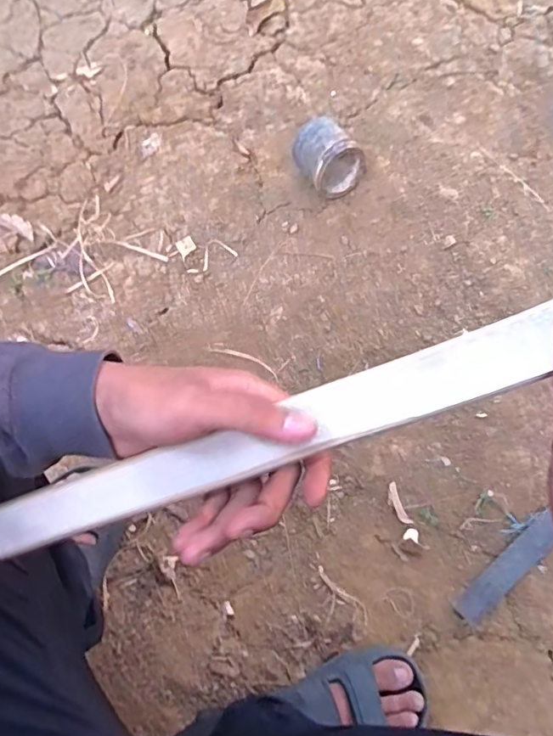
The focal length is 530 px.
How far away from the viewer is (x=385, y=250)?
2.757 feet

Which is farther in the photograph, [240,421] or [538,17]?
[538,17]

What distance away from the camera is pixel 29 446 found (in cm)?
30.1

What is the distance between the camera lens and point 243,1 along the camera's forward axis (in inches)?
42.45

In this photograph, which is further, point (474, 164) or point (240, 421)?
point (474, 164)

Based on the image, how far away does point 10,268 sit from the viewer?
869mm

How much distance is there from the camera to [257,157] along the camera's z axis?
3.023 feet

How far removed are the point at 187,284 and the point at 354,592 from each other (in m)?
0.506

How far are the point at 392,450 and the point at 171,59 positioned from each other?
0.850 metres

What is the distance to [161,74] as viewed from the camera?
101.7 cm

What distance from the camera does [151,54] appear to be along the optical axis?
3.393 feet

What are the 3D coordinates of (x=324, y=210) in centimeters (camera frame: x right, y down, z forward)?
(8.1, -26.2, 87.9)

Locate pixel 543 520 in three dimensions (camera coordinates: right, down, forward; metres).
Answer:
(0.350, 0.200, 0.683)

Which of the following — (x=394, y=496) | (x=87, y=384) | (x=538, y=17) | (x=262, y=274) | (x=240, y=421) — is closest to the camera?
(x=240, y=421)

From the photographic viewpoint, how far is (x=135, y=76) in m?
1.020

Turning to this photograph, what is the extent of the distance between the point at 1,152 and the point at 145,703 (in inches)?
36.20

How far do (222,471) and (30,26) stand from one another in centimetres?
118.3

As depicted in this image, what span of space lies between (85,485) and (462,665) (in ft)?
1.755

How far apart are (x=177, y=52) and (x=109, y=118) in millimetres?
194

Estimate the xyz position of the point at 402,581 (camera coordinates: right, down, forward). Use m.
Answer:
(0.160, 0.271, 0.670)

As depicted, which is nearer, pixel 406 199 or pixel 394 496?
pixel 394 496

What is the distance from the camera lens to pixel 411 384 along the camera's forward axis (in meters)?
0.258

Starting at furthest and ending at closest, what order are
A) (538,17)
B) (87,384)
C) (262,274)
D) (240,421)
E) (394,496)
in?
(538,17) > (262,274) > (394,496) > (87,384) > (240,421)
